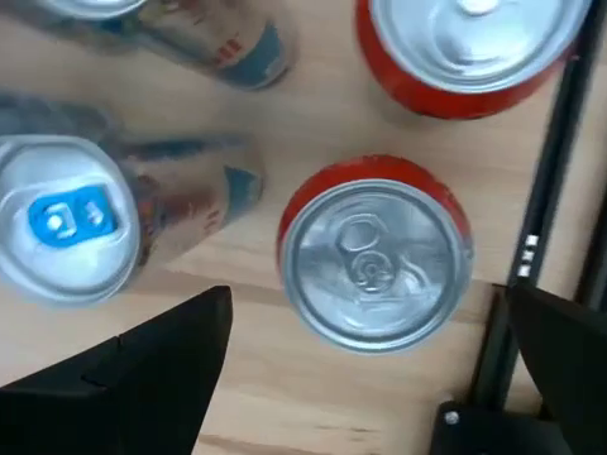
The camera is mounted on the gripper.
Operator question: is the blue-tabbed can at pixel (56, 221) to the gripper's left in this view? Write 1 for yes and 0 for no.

1

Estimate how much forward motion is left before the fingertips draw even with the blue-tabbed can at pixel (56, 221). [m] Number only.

0.015

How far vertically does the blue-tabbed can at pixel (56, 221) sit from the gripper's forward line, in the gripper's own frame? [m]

up: 0.017

